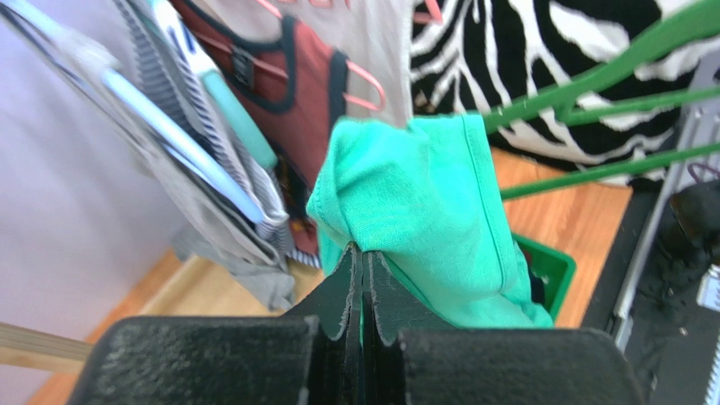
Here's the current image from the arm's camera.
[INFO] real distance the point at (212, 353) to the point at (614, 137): 0.72 m
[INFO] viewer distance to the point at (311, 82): 0.34 m
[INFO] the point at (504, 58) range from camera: 0.61 m
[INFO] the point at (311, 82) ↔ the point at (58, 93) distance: 0.39 m
